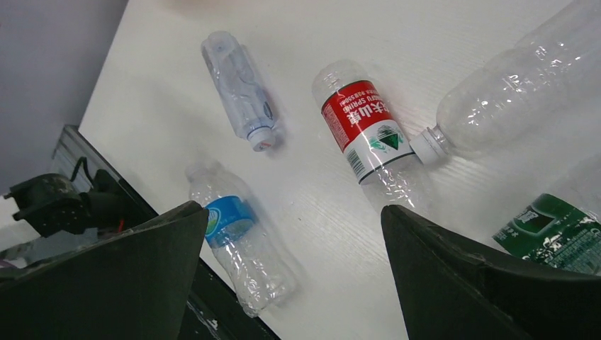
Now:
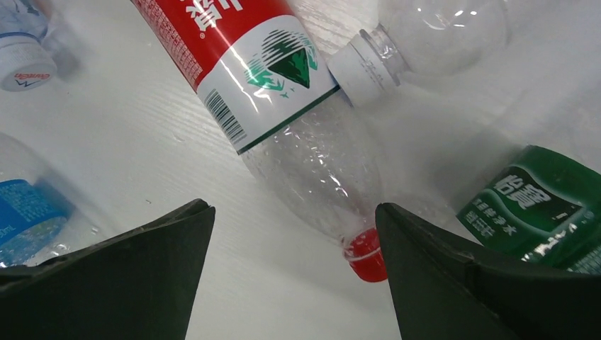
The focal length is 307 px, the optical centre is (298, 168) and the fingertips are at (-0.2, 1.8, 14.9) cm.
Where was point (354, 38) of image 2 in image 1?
[423, 131]
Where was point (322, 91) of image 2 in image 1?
[404, 152]
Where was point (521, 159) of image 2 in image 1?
[534, 201]
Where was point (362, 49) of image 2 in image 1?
[426, 135]
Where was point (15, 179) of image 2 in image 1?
[235, 196]
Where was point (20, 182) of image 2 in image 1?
[237, 198]
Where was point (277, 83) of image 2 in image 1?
[382, 146]
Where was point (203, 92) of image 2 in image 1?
[347, 151]
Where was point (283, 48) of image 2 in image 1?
[387, 132]
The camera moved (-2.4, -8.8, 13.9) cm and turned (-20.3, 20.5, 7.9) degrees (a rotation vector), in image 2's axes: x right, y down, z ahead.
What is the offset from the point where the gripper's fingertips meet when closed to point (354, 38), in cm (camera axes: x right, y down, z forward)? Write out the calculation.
Match in image 1: (423, 131)
Lens distortion: small
Corrected for the turn = (423, 131) rotated by (20.3, -20.5, -7.9) degrees = (299, 7)
Parallax in x = 299 − 354 = -55 px
Pixels from centre = 299 − 298 = 1 px
Depth = (focal length × move right − pixels from centre × move ahead) / parallax = (307 × (-2.4) − 1 × 13.9) / (-55) = (-736.8 − 13.9) / (-55) = -750.7 / (-55) = 13.6 cm
Right of the camera = (x − centre x) × depth / focal length = (354 − 298) × 13.6 / 307 = 2.5 cm
Down from the camera = (y − centre y) × depth / focal length = (38 − 168) × 13.6 / 307 = -5.8 cm
Offset = (right, down, depth) − fingertips = (2.5, -5.8, 13.6) − (-0.2, 1.8, 14.9) = (2.7, -7.6, -1.3) cm
Between the fingers? no
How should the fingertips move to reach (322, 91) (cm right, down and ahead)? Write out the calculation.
Match in image 1: (404, 152)
Lens distortion: small
Corrected for the turn = (404, 152) rotated by (20.3, -20.5, -7.9) degrees = (283, 32)
Parallax in y = 32 − 91 = -59 px
Pixels from centre = 32 − 168 = -136 px
Depth = (focal length × move down − pixels from centre × move ahead) / parallax = (307 × (-8.8) − (-136) × 13.9) / (-59) = (-2701.6 − (-1890.4)) / (-59) = -811.2 / (-59) = 13.7 cm
Right of the camera = (x − centre x) × depth / focal length = (322 − 298) × 13.7 / 307 = 1.1 cm
Down from the camera = (y − centre y) × depth / focal length = (91 − 168) × 13.7 / 307 = -3.4 cm
Offset = (right, down, depth) − fingertips = (1.1, -3.4, 13.7) − (-0.2, 1.8, 14.9) = (1.3, -5.2, -1.2) cm
Between the fingers? no
